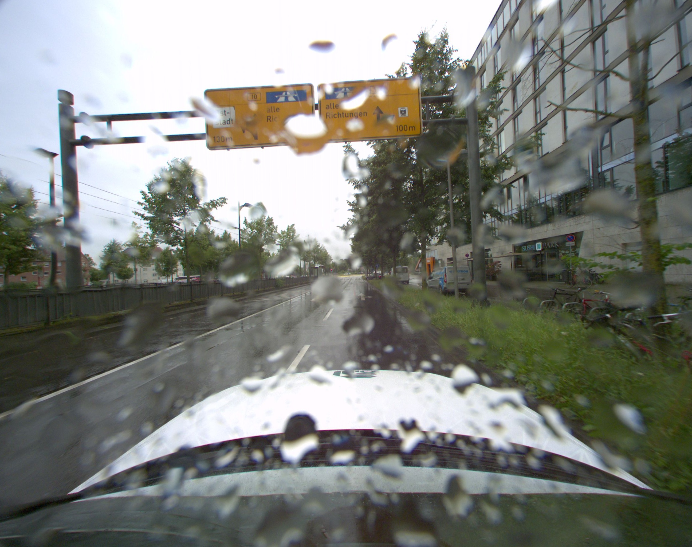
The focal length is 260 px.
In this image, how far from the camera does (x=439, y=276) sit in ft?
52.7

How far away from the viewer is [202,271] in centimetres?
5373

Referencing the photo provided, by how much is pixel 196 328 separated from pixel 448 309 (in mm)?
11635

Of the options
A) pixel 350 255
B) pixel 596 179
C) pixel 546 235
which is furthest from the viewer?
pixel 350 255

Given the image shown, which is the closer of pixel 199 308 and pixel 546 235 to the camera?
pixel 199 308

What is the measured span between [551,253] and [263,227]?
80.5 ft

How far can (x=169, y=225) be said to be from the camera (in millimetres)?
12572

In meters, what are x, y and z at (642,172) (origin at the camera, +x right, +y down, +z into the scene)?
(3.23, -1.08, 2.87)

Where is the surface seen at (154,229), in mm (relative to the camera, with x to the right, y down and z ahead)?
(-8655, -1854, 11387)

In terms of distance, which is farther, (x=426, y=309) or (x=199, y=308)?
(x=199, y=308)

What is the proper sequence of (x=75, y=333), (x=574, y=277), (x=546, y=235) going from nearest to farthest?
(x=75, y=333), (x=574, y=277), (x=546, y=235)

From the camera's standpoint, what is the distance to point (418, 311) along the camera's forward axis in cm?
875

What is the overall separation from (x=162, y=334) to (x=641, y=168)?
44.7 feet

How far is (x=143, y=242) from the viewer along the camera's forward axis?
75.9ft

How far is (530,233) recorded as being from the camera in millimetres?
24121

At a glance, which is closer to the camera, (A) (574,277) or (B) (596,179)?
(B) (596,179)

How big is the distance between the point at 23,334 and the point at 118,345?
2.59m

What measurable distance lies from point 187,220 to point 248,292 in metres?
7.07

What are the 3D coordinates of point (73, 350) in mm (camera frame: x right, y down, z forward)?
(-7442, 2083, 6952)

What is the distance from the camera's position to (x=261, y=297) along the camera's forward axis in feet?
61.8

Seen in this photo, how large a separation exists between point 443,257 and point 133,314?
46.3 metres

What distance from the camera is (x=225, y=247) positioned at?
61.5 metres

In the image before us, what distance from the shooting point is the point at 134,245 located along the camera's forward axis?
22519 millimetres
